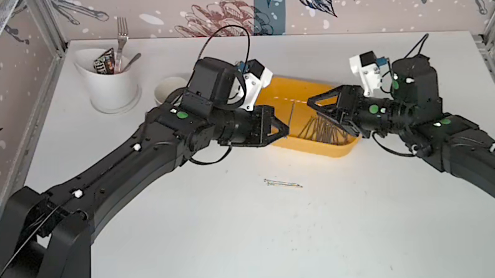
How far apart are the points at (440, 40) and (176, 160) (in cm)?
91.1
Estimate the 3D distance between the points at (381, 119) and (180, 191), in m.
0.46
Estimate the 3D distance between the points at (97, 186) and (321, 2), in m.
0.87
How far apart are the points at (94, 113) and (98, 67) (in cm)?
11.3
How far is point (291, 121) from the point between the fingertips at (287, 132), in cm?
2.8
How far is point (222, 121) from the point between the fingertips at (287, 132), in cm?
16.1
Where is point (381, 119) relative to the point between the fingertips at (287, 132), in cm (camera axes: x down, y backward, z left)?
-3.0, 7.6, -14.9
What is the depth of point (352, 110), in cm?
74.7
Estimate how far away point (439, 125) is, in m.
0.67
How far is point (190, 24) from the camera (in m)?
1.25
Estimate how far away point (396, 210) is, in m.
0.93
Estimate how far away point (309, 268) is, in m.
0.87
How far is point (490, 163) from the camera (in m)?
0.57
